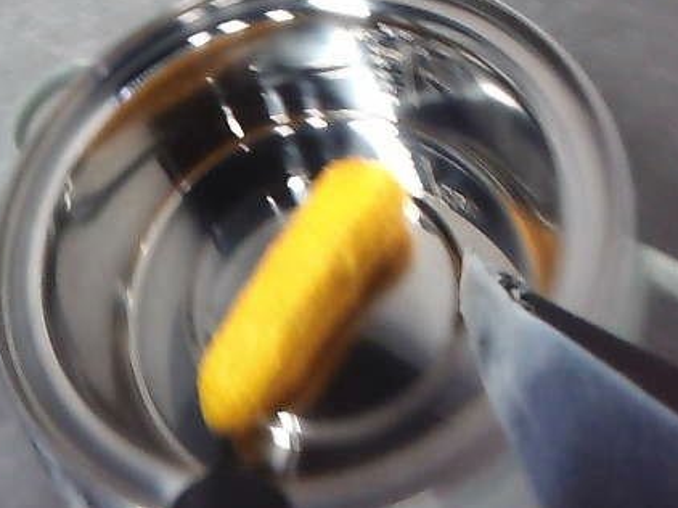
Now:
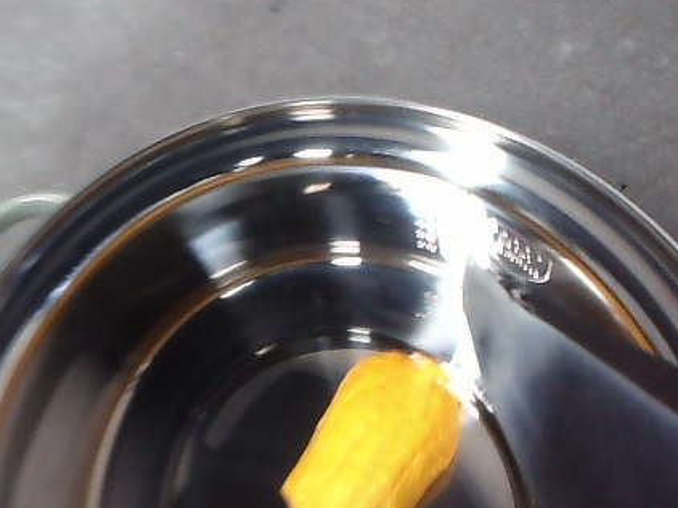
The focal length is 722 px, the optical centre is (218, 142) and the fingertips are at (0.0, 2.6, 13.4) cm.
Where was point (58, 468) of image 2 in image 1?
[117, 251]
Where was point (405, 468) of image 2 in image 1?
[363, 230]
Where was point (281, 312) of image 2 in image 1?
[277, 160]
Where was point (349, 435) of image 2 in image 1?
[321, 210]
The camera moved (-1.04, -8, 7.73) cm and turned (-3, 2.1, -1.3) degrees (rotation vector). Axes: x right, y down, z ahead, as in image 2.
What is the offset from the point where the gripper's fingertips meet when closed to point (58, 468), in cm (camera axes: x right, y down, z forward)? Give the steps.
Match in image 1: (117, 251)
Lens distortion: small
With the camera's turn undone = (117, 251) rotated by (3, -2.1, 1.3) degrees = (89, 211)
Parallax in y = 211 - 468 = -257 px
Pixels from centre = 211 - 142 = 69 px
Depth = (focal length * move down - pixels from centre * move ahead) / parallax = (722 * (-8) - 69 * 7.73) / (-257) = (-5776 - 533.37) / (-257) = -6309.37 / (-257) = 24.6 cm
Right of the camera = (x - centre x) * depth / focal length = (58 - 218) * 24.6 / 722 = -5.5 cm
Down from the camera = (y - centre y) * depth / focal length = (468 - 142) * 24.6 / 722 = 11.1 cm
Offset = (right, down, depth) - fingertips = (-5.5, 11.1, 24.6) - (0.0, 2.6, 13.4) = (-5.5, 8.5, 11.2) cm
Would closing now pinch that exact spot? no
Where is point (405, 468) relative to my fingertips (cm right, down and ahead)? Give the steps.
Match in image 1: (363, 230)
Lens distortion: small
With the camera's turn undone = (363, 230) rotated by (3, -2.1, 1.3) degrees = (333, 194)
Parallax in y = 194 - 468 = -274 px
Pixels from centre = 194 - 142 = 52 px
Depth = (focal length * move down - pixels from centre * move ahead) / parallax = (722 * (-8) - 52 * 7.73) / (-274) = (-5776 - 401.96) / (-274) = -6177.96 / (-274) = 22.5 cm
Right of the camera = (x - centre x) * depth / focal length = (405 - 218) * 22.5 / 722 = 5.8 cm
Down from the camera = (y - centre y) * depth / focal length = (468 - 142) * 22.5 / 722 = 10.2 cm
Offset = (right, down, depth) - fingertips = (5.8, 10.2, 22.5) - (0.0, 2.6, 13.4) = (5.8, 7.6, 9.1) cm
Would closing now pinch that exact spot? no
